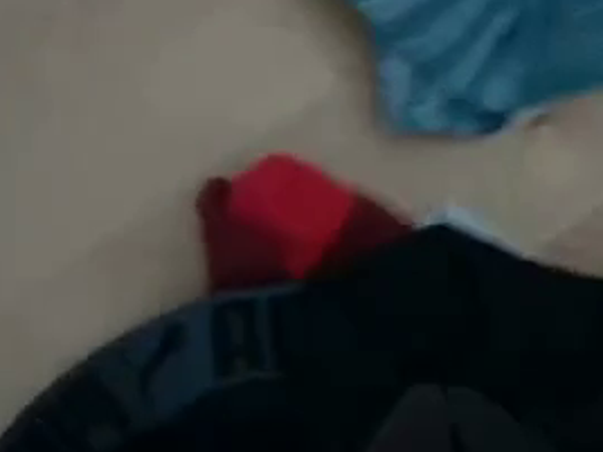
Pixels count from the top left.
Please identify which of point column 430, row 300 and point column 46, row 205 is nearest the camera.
point column 430, row 300
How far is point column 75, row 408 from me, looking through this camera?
~22.4 centimetres
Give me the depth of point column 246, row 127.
~24.7 centimetres
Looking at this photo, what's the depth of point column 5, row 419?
~24.5 centimetres
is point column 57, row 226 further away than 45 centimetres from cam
no
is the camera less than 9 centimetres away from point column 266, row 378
no
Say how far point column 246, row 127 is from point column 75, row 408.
~10.3 centimetres
